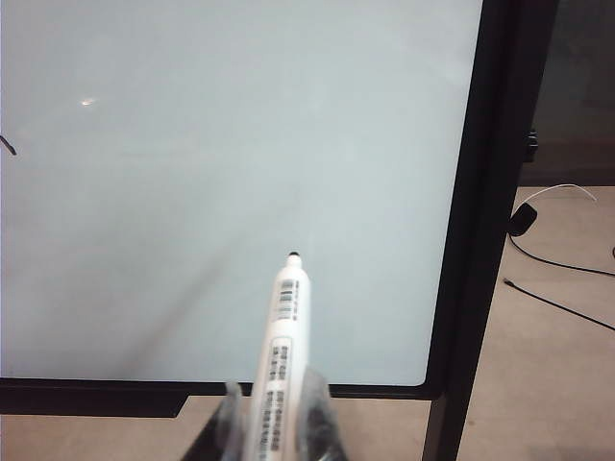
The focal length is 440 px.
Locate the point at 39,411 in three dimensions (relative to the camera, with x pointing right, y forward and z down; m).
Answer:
(-0.250, 0.399, 0.167)

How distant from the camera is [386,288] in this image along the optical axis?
339 mm

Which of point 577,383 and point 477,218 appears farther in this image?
point 577,383

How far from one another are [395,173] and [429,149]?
1.04 inches

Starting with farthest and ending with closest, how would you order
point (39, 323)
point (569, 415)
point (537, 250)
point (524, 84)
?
point (537, 250), point (569, 415), point (39, 323), point (524, 84)

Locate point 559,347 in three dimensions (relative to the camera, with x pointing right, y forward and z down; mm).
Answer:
(759, 1352, 364)

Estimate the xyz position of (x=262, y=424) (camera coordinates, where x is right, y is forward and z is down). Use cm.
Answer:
(-1.1, 9.8, 4.4)

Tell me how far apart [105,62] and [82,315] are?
207 millimetres

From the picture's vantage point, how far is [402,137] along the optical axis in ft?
0.929

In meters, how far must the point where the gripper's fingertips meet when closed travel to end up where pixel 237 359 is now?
0.299

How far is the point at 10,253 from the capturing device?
1.107 ft

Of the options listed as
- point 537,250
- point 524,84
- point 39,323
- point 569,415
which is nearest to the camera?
point 524,84

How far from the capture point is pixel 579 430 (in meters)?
1.088

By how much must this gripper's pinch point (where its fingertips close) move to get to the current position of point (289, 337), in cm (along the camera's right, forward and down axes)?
(0.2, 2.9, -0.6)

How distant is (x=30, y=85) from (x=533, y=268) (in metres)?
1.813

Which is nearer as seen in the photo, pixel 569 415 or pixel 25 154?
pixel 25 154

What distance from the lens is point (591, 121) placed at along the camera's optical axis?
7.380 feet

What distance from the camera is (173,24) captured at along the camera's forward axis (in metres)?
0.259

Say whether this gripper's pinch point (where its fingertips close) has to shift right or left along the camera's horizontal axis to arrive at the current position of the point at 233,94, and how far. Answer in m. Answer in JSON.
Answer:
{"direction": "left", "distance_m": 0.041}

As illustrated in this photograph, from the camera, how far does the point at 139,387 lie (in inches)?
15.42

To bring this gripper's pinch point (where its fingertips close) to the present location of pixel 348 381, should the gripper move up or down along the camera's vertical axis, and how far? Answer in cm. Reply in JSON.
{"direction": "down", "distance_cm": 9.8}

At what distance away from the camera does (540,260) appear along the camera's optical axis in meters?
1.786

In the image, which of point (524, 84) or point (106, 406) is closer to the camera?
point (524, 84)

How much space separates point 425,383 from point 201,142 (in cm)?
27.5

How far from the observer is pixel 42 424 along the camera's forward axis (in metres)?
1.171

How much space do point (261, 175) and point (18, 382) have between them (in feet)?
1.009

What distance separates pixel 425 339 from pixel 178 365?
0.703 ft
